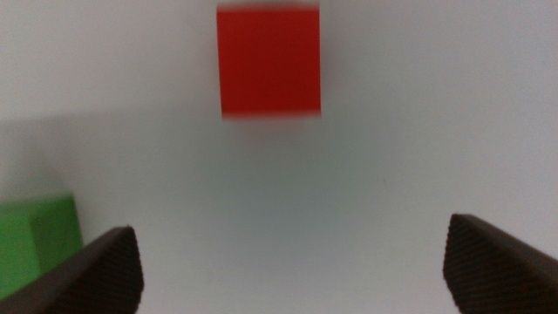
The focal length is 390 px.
The spot at column 17, row 283 is how far from the camera? I need it in centimetres.

19.3 cm or so.

Estimate the distance between the camera and the spot at column 69, row 37. I need it in centimetres.

Looks like 23.6 cm.

distance from camera to the spot at column 187, row 293? I need it in centimetres.

The camera is 25.2 cm from the spot at column 187, row 293.

How far would I have to move to get from the spot at column 17, row 283 to the spot at column 214, row 166 in a straight line? I need it in centimetres.

approx 11.7 cm

Is the spot at column 550, row 262 or is the spot at column 534, row 184 the farther one from the camera?

That would be the spot at column 534, row 184.

I want to know how far the spot at column 376, row 148 is from the camera. I need it in centimetres.

The depth is 24.6 cm.

What's the camera depth reading for the spot at column 214, row 166? I need it in centimetres.

24.5 cm.

